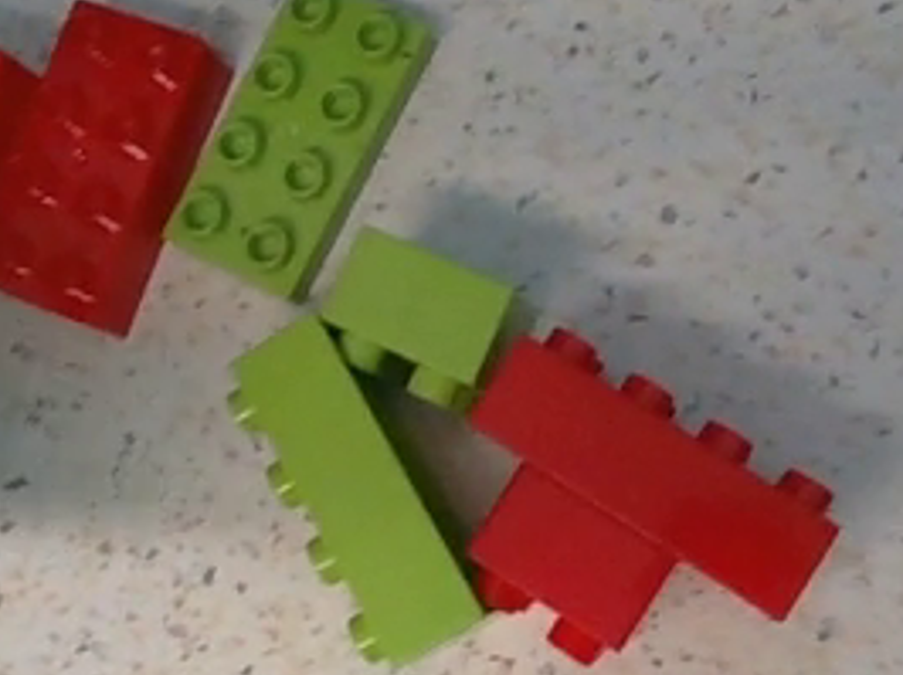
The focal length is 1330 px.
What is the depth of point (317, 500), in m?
0.238
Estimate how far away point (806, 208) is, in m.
0.260
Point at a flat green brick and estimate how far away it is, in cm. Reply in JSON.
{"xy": [300, 133], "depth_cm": 27.2}
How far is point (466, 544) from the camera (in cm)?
25.9
